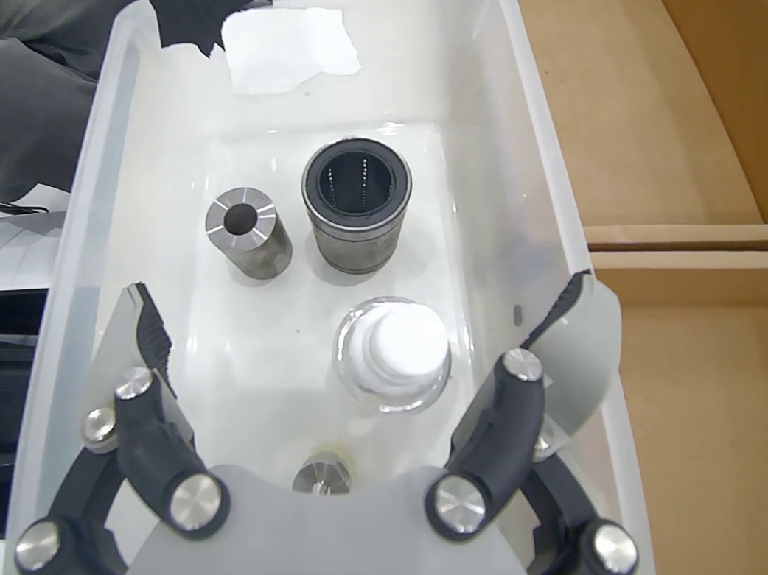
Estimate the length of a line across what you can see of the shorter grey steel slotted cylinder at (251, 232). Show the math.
Real span ≈ 3.6 cm
Edges: (227, 257), (276, 208)
Span in pixels = √((276 - 227)² + (257 - 208)²) = 69 px
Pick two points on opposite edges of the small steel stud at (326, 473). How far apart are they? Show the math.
Real span ≈ 2.3 cm
Edges: (297, 473), (348, 473)
Span in pixels = 348 - 297 = 51 px
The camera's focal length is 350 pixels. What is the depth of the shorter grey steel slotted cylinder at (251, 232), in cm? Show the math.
Distance = focal length · real span / span in pixels = 350 · 3.6 / 69 = 18.3 cm
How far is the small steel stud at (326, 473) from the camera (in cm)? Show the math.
Distance = focal length · real span / span in pixels = 350 · 2.3 / 51 = 15.8 cm
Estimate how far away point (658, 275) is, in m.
0.155
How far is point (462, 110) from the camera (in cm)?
22.4
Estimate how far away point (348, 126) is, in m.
0.257
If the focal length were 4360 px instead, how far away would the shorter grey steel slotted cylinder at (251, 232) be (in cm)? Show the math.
Distance = focal length · real span / span in pixels = 4360 · 3.6 / 69 = 227.5 cm
